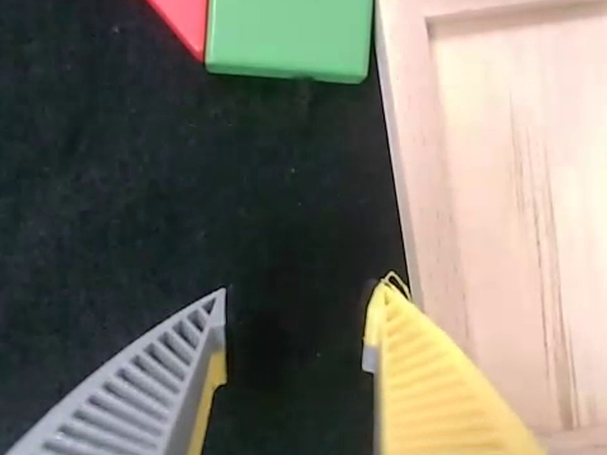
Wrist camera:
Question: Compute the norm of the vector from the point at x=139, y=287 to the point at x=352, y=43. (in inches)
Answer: 2.8 in

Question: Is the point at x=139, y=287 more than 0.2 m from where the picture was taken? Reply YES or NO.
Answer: NO

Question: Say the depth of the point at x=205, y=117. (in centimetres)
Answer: 12.8 cm

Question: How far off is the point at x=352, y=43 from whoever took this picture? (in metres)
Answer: 0.124 m

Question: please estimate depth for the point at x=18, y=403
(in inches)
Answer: 5.0 in

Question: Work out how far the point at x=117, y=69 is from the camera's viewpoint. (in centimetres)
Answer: 12.5 cm

